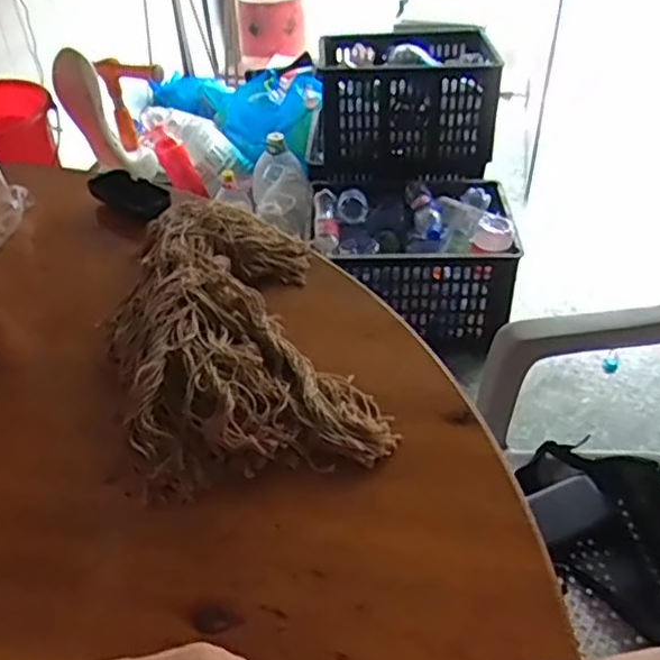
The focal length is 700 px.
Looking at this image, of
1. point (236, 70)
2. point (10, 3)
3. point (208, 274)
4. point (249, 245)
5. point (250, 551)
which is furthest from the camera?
point (236, 70)

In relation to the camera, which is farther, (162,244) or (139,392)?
(162,244)

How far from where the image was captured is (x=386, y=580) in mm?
469

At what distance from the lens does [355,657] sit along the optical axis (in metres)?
0.43

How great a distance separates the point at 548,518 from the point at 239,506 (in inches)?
20.59

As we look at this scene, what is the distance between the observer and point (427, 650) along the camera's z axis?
0.44 metres

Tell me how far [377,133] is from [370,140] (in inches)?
1.02

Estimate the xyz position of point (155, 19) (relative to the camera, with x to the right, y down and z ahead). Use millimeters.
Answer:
(-598, -1064, 2417)

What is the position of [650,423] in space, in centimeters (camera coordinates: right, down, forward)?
(70.2, 20.5, 154.2)

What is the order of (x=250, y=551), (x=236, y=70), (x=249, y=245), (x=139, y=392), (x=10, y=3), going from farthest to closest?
(x=236, y=70) > (x=10, y=3) > (x=249, y=245) > (x=139, y=392) > (x=250, y=551)

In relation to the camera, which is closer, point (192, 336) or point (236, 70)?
point (192, 336)

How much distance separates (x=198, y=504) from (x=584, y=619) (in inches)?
21.11

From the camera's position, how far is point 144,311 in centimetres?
60.9

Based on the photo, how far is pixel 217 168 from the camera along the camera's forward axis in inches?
83.38

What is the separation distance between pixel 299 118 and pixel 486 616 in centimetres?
189.2

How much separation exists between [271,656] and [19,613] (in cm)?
17.0

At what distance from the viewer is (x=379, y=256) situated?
156.4cm

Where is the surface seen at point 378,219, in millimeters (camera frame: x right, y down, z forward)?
(117, -264, 1684)

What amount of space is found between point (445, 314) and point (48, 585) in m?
1.33

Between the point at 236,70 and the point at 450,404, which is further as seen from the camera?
the point at 236,70

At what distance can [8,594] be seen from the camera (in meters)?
0.48

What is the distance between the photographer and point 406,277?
1.61 meters

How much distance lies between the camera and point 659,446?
1.50 meters
